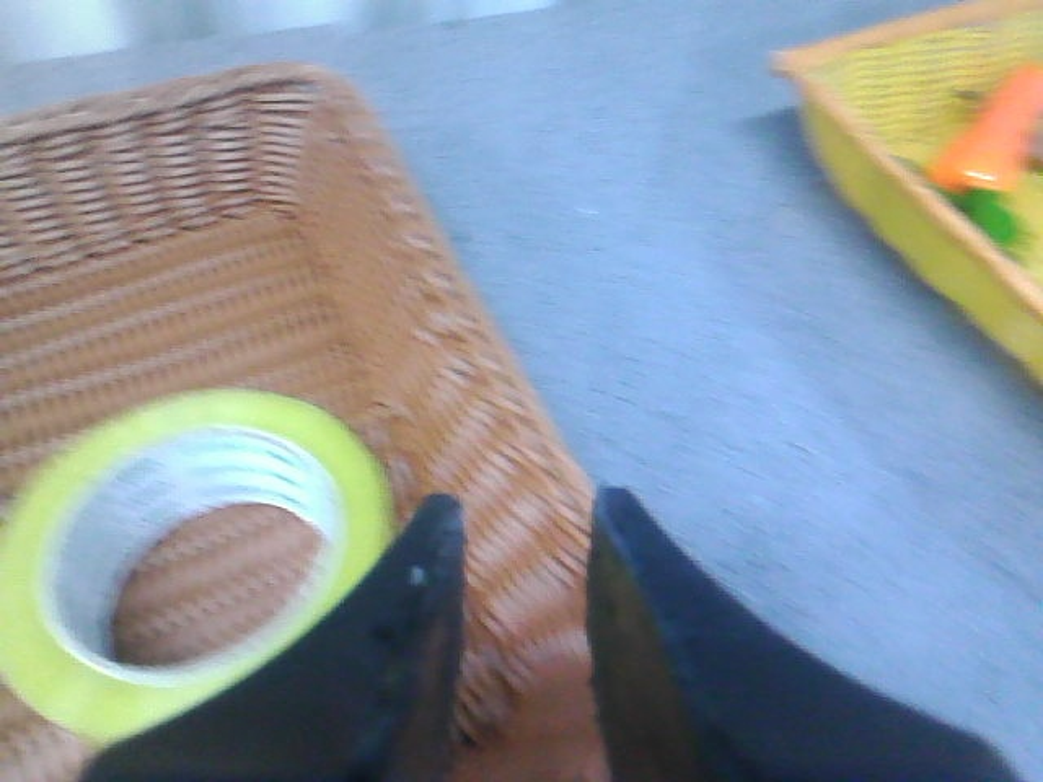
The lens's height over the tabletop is 11.4 inches.
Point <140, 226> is 0.7 inches above the tabletop.
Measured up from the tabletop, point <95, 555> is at 2.1 inches.
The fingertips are 7.0 inches off the tabletop.
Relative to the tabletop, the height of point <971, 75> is 1.6 inches.
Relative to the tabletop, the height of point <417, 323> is 2.0 inches.
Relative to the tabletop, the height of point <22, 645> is 2.5 inches.
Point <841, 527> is 0.0 inches above the tabletop.
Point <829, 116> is 2.3 inches above the tabletop.
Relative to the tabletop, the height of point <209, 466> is 2.1 inches.
